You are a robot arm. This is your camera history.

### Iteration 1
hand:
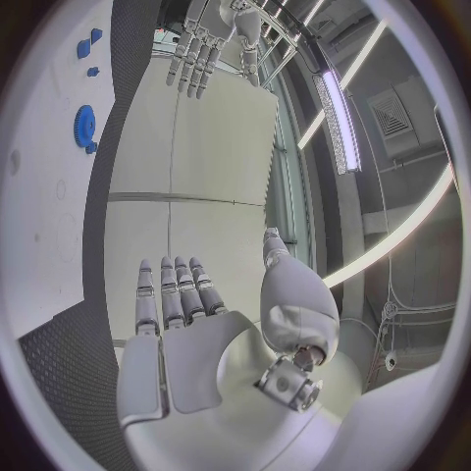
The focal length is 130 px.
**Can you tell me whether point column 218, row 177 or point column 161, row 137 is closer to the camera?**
Point column 161, row 137 is closest.


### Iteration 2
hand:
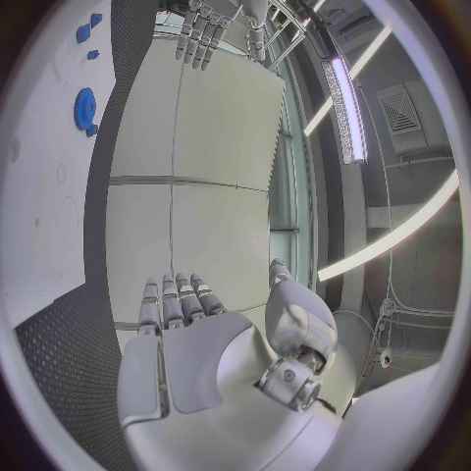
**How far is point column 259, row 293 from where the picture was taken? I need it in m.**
It's 1.180 meters away.

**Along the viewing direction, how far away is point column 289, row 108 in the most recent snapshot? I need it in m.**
Close to 1.840 meters.

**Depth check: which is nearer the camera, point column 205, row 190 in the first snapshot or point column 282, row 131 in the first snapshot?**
Point column 205, row 190 in the first snapshot, by the look of it.

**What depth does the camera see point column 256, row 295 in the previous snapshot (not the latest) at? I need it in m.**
1.128 meters, roughly.

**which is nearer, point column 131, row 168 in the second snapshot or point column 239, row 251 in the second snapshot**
It looks like point column 131, row 168 in the second snapshot is nearer.

